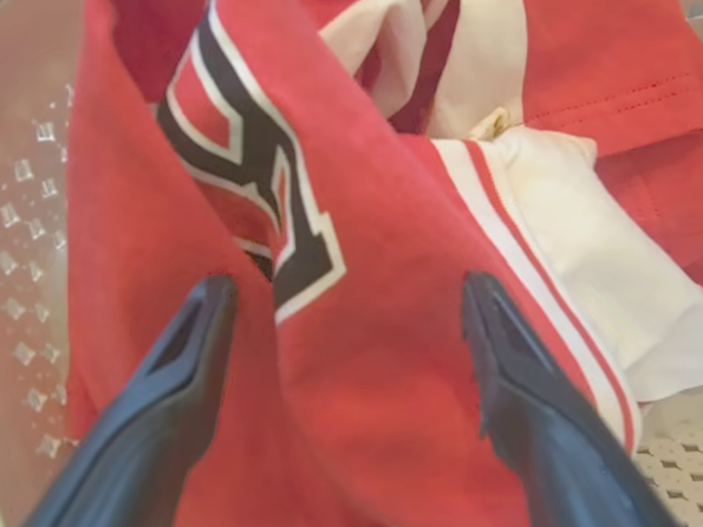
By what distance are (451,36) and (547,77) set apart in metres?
0.03

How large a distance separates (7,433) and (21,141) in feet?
0.24

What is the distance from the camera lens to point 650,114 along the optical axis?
173 millimetres

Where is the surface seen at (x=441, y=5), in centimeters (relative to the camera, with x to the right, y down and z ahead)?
(2.6, -7.5, 16.3)

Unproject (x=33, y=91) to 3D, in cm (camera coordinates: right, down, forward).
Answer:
(-8.2, -4.4, 14.7)

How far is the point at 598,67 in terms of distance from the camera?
173mm

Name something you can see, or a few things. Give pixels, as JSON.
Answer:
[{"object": "dark logo", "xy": [258, 155]}]

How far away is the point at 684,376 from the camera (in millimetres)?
174

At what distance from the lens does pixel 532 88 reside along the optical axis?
0.566ft

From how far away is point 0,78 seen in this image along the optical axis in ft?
0.45

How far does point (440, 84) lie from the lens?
16.8 cm

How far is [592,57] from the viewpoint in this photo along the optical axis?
172 mm

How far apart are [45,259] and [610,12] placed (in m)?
0.18

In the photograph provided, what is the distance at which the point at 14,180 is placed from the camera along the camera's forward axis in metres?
0.15
